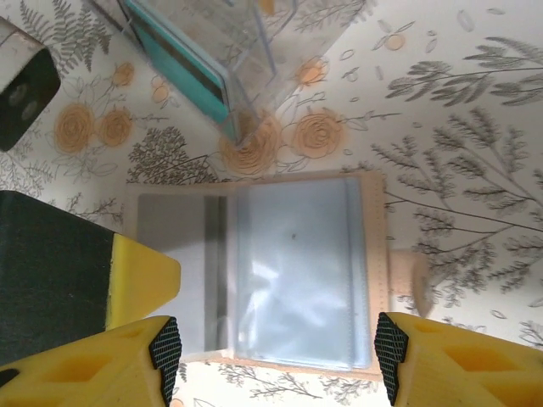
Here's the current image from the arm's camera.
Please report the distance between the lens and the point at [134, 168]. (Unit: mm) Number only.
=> 226
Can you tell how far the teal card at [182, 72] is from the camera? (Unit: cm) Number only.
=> 18.4
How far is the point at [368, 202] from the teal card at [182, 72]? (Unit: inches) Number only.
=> 4.9
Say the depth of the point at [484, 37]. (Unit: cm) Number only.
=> 16.5
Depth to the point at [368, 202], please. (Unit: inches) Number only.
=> 6.6
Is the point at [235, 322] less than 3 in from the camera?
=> No.
